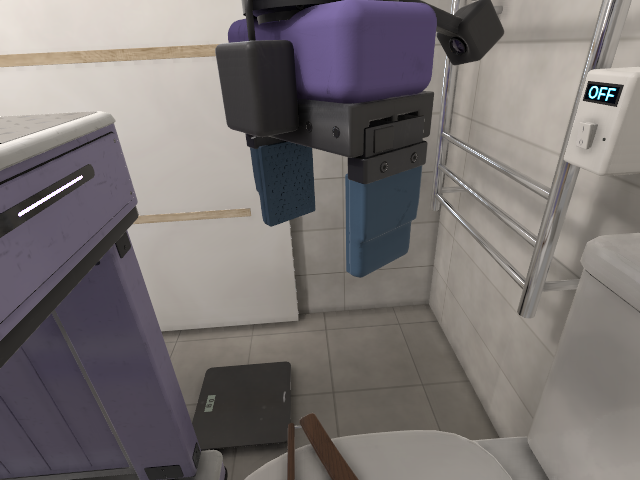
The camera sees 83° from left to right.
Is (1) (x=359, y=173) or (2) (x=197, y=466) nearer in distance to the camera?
(1) (x=359, y=173)

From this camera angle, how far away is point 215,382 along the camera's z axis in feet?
3.99

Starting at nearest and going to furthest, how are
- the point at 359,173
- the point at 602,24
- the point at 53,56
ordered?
the point at 359,173 < the point at 602,24 < the point at 53,56

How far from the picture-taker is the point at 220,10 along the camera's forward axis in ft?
3.17

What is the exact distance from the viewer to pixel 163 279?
53.28 inches

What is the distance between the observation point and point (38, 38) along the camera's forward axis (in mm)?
969

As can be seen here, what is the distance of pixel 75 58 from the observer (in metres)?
0.99

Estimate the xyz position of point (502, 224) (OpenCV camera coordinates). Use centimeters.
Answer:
(47.6, -4.0, 93.6)

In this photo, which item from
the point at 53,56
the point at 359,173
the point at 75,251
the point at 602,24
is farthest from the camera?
the point at 53,56

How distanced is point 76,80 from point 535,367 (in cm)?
142.7

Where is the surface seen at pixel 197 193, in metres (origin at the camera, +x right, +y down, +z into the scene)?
(-0.411, -0.156, 1.203)

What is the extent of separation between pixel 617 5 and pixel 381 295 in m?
1.21

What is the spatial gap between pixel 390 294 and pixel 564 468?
3.396 feet

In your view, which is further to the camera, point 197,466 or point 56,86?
point 56,86

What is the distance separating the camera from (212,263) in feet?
4.38

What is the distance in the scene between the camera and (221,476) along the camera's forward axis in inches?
32.05

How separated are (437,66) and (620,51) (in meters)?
0.62

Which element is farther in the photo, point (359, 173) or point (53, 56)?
point (53, 56)

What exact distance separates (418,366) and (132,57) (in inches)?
52.10

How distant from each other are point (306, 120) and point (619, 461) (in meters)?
0.52

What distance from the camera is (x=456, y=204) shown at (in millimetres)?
1210

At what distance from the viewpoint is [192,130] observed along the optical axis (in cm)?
110.7

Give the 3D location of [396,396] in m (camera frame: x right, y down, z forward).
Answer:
(0.249, 0.509, 1.165)
